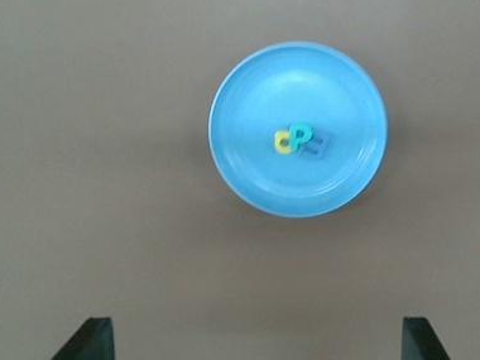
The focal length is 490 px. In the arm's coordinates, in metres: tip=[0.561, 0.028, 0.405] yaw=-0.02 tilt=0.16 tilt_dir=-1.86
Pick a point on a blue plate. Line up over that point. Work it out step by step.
Blue plate: pixel (296, 121)
Spot straight below the gripper: (296, 111)
Offset right in the image ≈ 0.000 m
Offset up in the image ≈ -0.012 m
Image right, in the arm's axes = (cos(yaw), sin(yaw)) = (cos(-0.02), sin(-0.02)) = (1.000, -0.020)
Image up, in the arm's axes = (-sin(yaw), cos(yaw)) = (0.020, 1.000)
Move = offset right * image right + offset up * image up = 0.000 * (1.000, -0.020) + (-0.012) * (0.020, 1.000) = (0.000, -0.012) m
Goal = tip + move = (0.561, 0.028) + (0.000, -0.012) = (0.561, 0.016) m
Distance to move = sqrt(0.000^2 + (-0.012)^2) = 0.012 m
Lined up already (within 0.02 m)? 0.012 < 0.02, so yes
